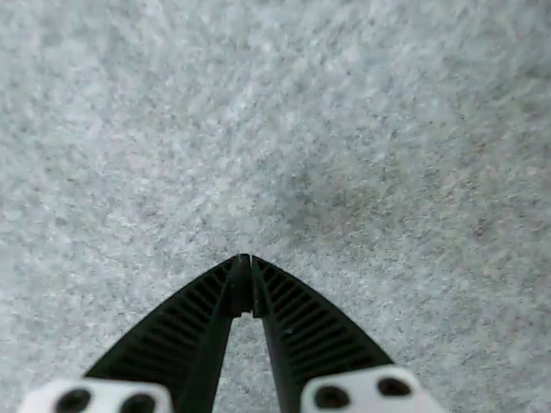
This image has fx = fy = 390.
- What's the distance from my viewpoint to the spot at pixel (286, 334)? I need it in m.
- Approx. 0.093 m.
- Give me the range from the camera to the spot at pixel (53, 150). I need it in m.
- Approx. 0.132 m.
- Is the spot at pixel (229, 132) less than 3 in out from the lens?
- No.
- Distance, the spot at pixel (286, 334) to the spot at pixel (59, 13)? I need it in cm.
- Approx. 10.8 cm.
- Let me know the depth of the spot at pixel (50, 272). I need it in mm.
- Approx. 158 mm.
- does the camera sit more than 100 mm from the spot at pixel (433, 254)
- Yes.
